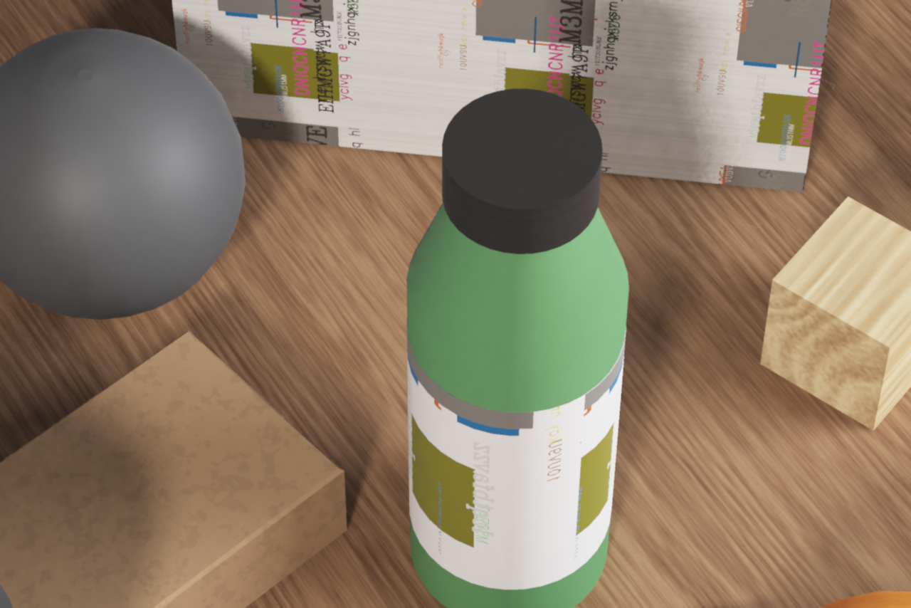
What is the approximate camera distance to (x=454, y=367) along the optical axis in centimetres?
56.5

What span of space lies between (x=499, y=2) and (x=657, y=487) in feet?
0.385

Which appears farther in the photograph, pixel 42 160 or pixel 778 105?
pixel 778 105

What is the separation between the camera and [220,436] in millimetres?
633

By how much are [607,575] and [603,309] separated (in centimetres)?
9.8

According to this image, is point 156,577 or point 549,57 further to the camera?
point 549,57

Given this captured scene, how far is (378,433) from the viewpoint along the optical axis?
66.4cm

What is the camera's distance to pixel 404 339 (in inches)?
26.81

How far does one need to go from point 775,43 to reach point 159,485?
0.574 feet

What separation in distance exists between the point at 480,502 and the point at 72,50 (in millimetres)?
142

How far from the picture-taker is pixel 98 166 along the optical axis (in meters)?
0.635

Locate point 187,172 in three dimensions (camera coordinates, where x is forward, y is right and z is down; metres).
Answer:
(0.643, -0.059, -0.029)

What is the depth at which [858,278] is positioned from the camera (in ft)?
2.142

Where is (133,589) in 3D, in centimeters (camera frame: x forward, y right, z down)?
(60.9, -6.7, 6.0)

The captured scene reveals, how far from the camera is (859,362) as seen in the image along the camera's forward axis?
0.651 metres

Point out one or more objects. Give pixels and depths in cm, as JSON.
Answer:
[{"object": "bottle", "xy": [514, 360], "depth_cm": 55.9}]

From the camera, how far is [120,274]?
2.117 ft

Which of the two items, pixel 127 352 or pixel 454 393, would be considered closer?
pixel 454 393
